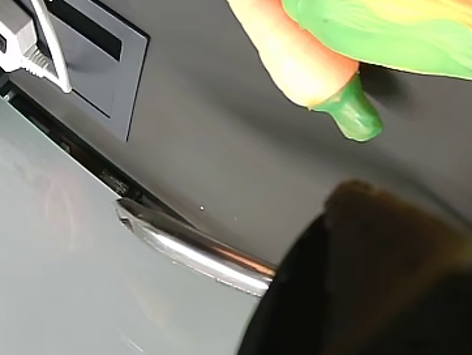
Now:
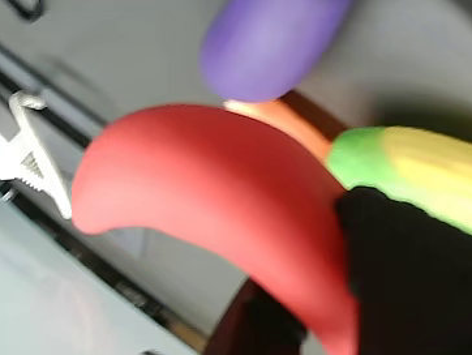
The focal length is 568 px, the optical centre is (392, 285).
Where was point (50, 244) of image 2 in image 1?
[42, 140]
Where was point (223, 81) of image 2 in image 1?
out of view
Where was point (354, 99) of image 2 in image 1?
out of view
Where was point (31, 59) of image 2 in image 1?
out of view
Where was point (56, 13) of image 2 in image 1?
out of view
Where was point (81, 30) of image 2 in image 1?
out of view
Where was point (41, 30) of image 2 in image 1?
out of view
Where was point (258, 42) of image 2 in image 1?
out of view
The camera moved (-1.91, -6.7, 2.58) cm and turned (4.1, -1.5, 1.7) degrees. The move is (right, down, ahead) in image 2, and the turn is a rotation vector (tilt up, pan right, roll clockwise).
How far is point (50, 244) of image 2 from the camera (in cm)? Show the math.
Same point in image 1: (42, 140)
Lens distortion: too large to triangulate
Depth ≈ 47.6 cm
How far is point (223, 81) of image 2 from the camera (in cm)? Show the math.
Same point in image 1: out of view, so can't triangulate
Depth ≈ 19.5 cm
